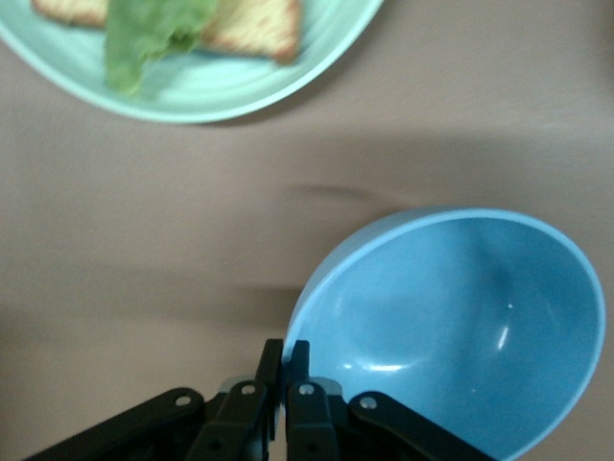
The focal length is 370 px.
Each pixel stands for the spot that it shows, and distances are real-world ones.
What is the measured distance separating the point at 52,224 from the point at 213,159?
0.339 feet

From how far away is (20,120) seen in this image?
7.75 inches

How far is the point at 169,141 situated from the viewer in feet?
0.653

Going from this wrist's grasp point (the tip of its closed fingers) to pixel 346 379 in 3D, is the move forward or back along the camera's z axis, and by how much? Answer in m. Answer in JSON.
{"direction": "forward", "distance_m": 0.020}

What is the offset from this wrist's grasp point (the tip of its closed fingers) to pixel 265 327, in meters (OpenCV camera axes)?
(-0.017, -0.005, 0.065)

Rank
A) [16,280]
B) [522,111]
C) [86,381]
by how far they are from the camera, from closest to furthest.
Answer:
1. [522,111]
2. [16,280]
3. [86,381]

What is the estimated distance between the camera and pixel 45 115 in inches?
7.72

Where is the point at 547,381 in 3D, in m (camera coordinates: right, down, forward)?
(0.101, 0.063, 0.158)

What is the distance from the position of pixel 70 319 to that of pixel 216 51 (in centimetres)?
18.4

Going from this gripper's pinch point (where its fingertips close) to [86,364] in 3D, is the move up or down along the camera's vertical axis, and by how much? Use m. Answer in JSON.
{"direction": "down", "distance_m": 0.022}

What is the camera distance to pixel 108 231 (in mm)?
214

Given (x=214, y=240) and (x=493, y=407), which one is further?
(x=214, y=240)

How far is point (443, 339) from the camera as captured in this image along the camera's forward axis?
0.618ft

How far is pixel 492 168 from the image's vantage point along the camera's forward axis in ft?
0.656

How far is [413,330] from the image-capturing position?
189mm

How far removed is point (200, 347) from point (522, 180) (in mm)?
213

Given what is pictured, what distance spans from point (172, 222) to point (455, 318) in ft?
0.528

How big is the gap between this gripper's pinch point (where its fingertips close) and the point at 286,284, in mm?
66

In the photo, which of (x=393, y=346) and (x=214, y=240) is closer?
(x=393, y=346)

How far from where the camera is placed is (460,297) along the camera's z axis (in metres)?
0.182

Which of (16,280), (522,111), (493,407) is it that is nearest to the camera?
(493,407)

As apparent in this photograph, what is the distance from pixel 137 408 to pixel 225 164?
130mm

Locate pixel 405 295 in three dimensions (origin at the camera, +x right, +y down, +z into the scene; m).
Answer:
(0.047, 0.030, 0.182)

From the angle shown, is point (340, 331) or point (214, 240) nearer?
point (340, 331)

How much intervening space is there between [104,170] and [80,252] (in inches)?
2.07

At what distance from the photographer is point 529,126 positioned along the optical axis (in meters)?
0.193

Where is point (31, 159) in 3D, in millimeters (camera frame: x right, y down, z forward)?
(-154, -41, 203)
